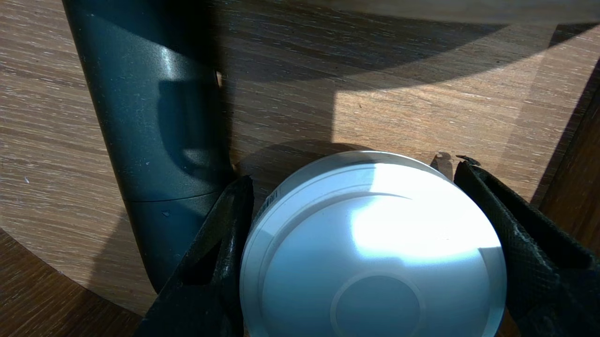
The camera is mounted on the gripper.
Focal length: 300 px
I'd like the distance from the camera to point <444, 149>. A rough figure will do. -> approx. 13 centimeters
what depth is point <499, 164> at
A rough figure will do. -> approx. 13 centimeters
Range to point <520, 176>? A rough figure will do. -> approx. 13 centimeters
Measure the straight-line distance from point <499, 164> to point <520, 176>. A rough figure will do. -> approx. 1 centimeter
